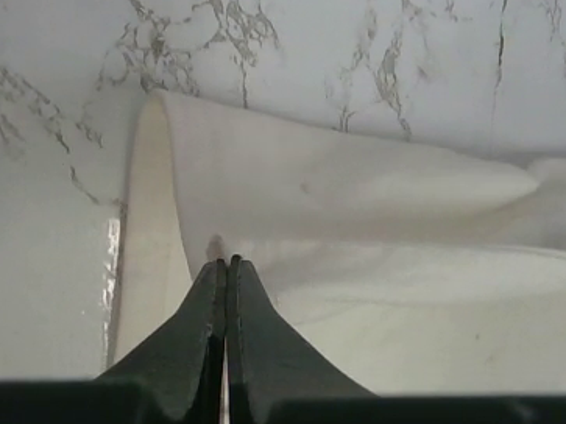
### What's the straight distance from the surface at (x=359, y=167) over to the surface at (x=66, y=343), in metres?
Approx. 0.14 metres.

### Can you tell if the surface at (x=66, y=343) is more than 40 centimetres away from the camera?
No.

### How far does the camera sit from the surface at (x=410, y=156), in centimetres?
Approx. 29 centimetres.

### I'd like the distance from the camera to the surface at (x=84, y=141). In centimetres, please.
Approx. 21 centimetres.

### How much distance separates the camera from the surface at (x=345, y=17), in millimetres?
Approx. 262 millimetres.

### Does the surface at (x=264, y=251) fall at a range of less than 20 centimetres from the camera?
No.

